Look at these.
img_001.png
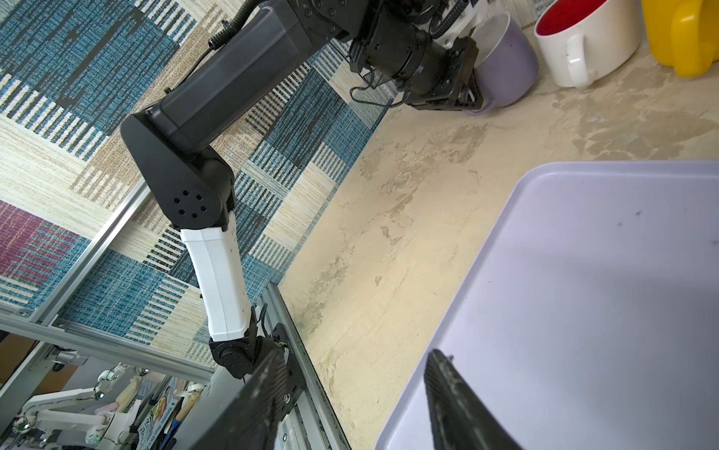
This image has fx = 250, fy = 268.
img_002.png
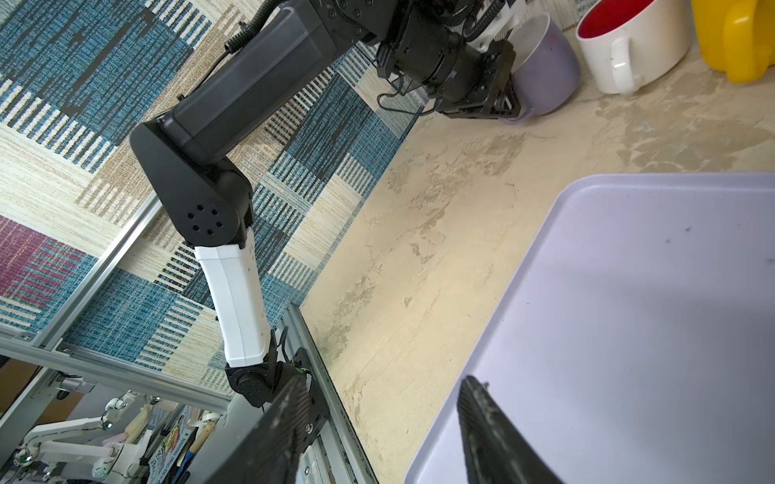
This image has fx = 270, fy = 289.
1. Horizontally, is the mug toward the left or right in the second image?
Right
